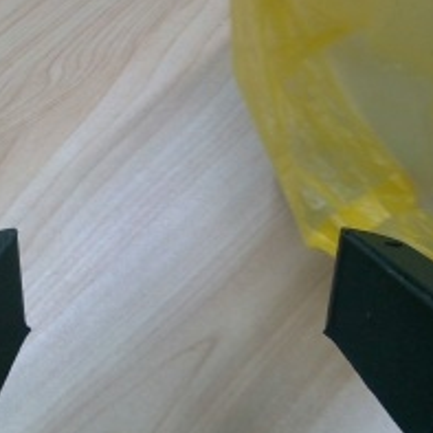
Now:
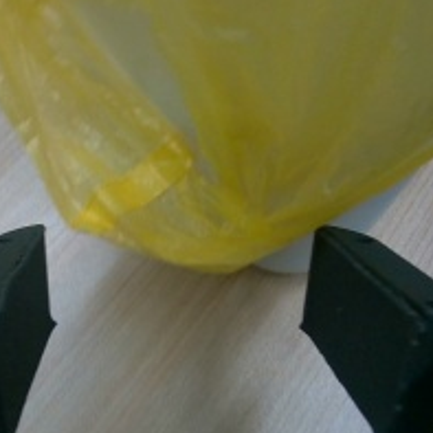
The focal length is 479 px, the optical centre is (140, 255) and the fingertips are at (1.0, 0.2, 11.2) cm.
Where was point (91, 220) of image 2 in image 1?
[322, 241]
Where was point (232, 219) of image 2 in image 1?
out of view
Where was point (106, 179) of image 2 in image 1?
[338, 207]
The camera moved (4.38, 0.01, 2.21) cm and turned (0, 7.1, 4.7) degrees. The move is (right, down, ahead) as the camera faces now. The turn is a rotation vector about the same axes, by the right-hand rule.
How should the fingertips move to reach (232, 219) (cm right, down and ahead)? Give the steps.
Match in image 1: out of view, so can't triangulate
Depth ≈ 10.5 cm
Right of the camera = (x - centre x) · depth / focal length = (232 - 140) · 10.5 / 479 = 2.0 cm
Down from the camera = (y - centre y) · depth / focal length = (219 - 255) · 10.5 / 479 = -0.8 cm
From the fingertips = (right, down, depth) - fingertips = (2.0, -0.8, 10.5) - (1.0, 0.2, 11.2) = (1.0, -1.0, -0.7) cm
Between the fingers? maybe
